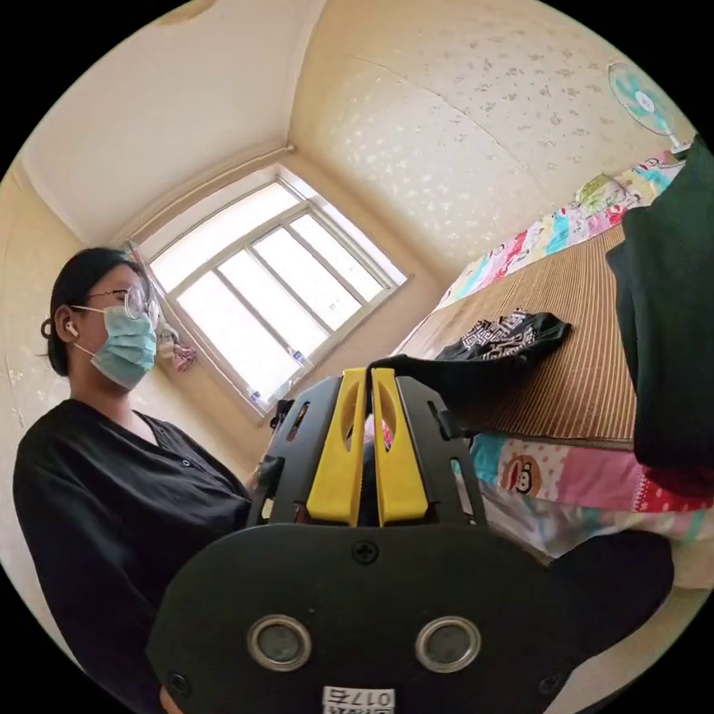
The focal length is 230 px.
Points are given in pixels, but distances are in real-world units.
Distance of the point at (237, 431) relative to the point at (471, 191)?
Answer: 2.40 m
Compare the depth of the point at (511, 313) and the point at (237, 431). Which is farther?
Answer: The point at (237, 431)
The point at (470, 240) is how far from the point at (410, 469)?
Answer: 1.98 m
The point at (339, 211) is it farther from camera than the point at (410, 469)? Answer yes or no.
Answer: Yes
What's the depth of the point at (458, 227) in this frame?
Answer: 1.56 m
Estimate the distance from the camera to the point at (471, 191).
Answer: 1.26 m
